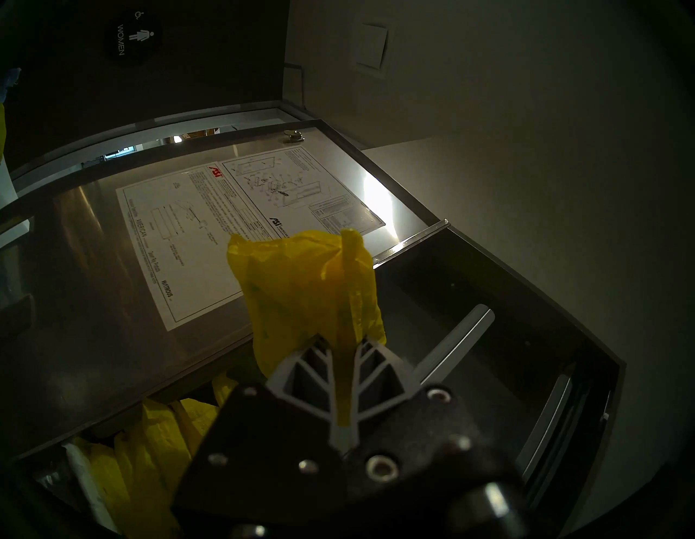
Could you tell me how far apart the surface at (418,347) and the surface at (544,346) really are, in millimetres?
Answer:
158 mm
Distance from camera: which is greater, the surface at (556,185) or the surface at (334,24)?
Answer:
the surface at (334,24)
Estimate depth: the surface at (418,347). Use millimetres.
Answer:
341 mm
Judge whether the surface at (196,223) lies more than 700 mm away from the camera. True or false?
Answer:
false
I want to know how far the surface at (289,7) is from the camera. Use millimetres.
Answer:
1272 mm
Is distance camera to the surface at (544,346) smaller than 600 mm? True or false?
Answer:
true
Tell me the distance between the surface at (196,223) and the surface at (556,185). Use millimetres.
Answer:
941 mm
